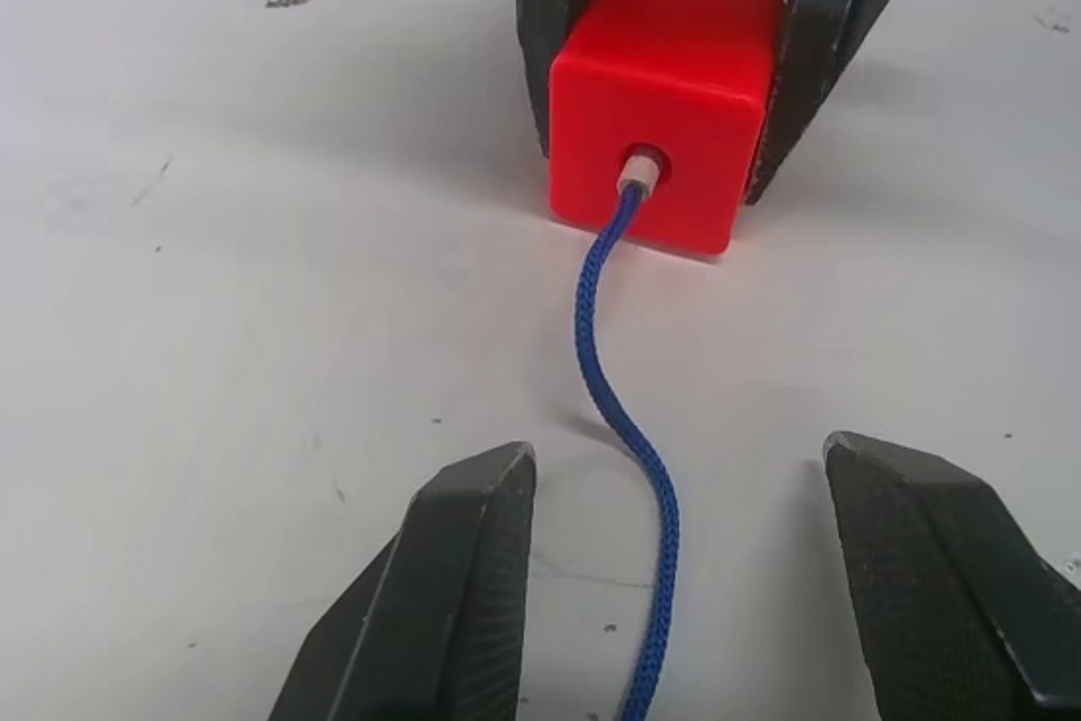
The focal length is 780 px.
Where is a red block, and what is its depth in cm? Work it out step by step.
Pixel: (666, 60)
Opposite edges: (550, 84), (760, 129)
Size in pixels = √((760 - 550)² + (129 - 84)²) = 215 px
True size ≈ 2.9 cm
Depth = focal length · true size / size in pixels = 780 · 2.9 / 215 = 10.5 cm
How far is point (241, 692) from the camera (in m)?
0.084
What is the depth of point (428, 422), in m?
0.104
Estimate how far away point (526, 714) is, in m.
0.086
